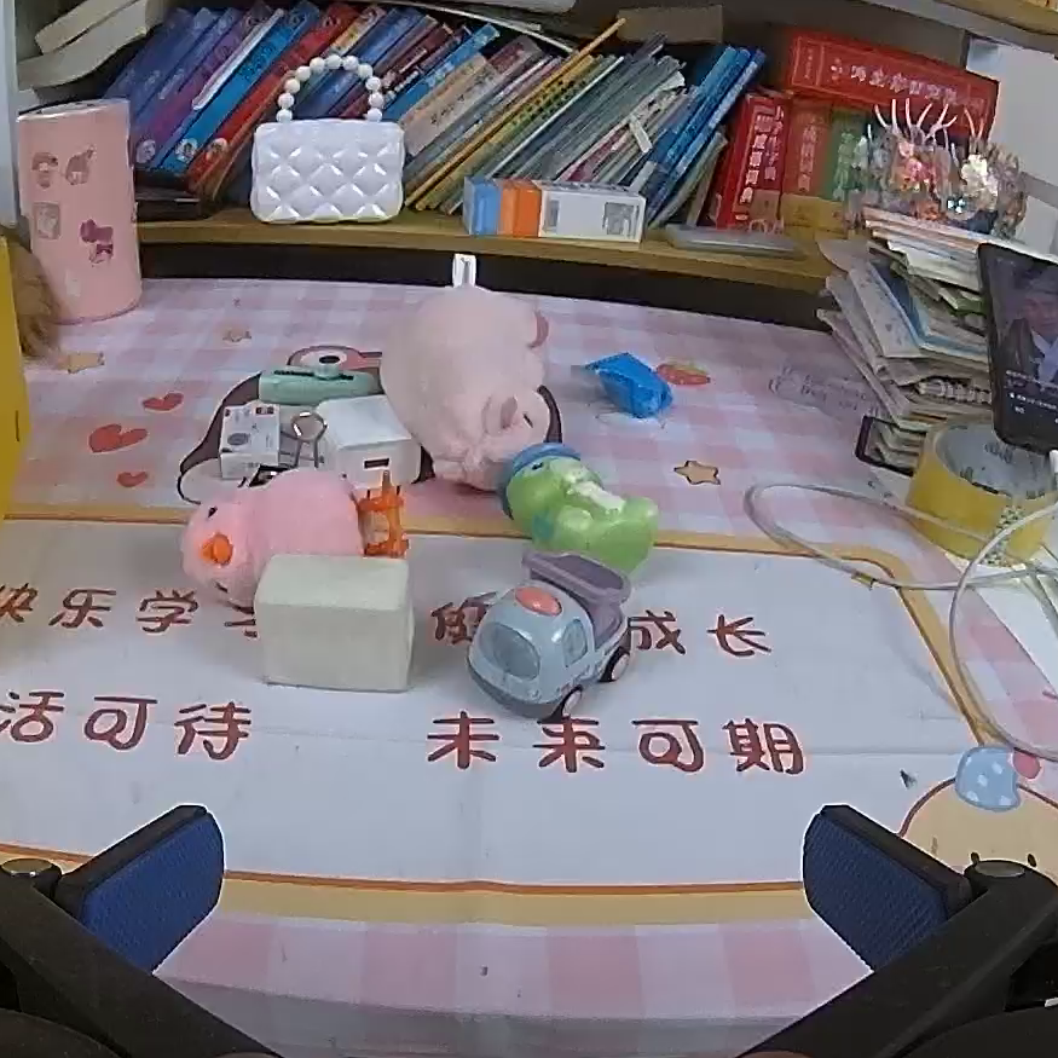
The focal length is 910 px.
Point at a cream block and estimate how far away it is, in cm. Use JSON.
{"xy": [334, 624], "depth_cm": 30.7}
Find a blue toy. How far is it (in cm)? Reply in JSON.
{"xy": [630, 385], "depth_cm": 52.3}
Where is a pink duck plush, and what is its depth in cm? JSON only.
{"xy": [271, 539], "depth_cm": 33.1}
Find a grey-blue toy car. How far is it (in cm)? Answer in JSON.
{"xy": [551, 648], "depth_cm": 30.5}
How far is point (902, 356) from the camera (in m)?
0.517
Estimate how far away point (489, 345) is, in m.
0.422
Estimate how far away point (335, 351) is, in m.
0.577
